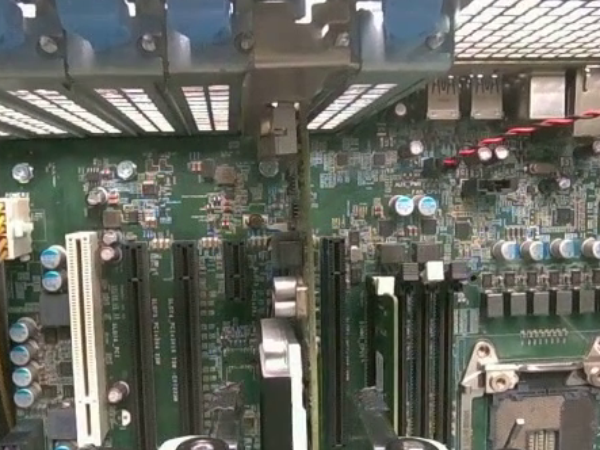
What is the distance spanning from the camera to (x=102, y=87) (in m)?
0.122

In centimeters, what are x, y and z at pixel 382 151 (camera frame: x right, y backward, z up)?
(3.5, -23.0, 3.1)

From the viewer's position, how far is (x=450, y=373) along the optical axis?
0.234 m

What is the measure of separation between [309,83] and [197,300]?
12.2 cm

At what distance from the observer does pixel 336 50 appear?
0.112m

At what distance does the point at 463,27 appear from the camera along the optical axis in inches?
6.27

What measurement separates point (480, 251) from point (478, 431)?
81 millimetres

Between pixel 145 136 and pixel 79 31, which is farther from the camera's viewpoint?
pixel 145 136

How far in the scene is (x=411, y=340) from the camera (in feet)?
0.765

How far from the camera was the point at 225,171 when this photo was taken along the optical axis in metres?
0.221

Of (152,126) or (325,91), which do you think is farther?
(152,126)

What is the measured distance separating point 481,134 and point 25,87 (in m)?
0.181

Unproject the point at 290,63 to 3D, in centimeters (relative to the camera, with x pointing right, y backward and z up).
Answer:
(-0.2, -11.1, 3.3)

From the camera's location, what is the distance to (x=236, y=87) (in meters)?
0.131

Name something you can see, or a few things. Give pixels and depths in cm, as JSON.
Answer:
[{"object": "gpu", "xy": [283, 434], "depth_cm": 14.9}]

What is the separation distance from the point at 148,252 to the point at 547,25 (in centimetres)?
16.2

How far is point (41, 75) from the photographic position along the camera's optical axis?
0.109 metres

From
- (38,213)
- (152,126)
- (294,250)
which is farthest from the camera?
(38,213)
